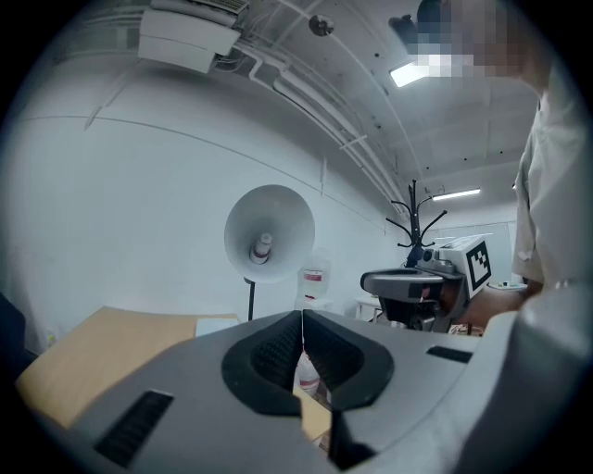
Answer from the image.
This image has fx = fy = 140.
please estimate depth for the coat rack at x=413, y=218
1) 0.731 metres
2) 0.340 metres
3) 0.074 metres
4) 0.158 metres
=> 1) 0.731 metres
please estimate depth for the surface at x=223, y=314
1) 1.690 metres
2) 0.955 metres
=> 2) 0.955 metres
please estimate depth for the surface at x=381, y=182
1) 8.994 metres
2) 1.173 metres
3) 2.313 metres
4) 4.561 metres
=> 3) 2.313 metres
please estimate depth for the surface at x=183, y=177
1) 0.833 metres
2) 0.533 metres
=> 1) 0.833 metres
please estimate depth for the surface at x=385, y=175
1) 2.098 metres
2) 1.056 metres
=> 1) 2.098 metres
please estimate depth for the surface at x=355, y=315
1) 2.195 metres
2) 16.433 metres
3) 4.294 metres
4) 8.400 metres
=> 1) 2.195 metres
